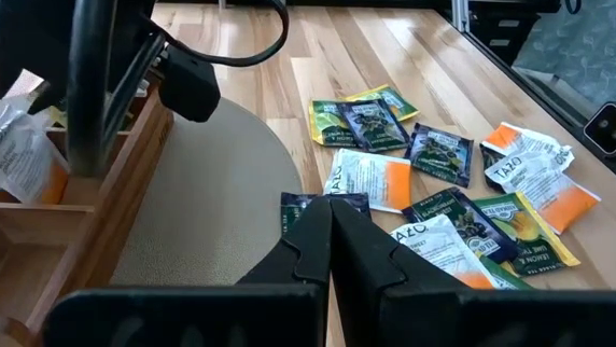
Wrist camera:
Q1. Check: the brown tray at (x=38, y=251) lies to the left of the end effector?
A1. yes

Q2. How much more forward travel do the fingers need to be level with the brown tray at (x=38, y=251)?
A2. 11 cm

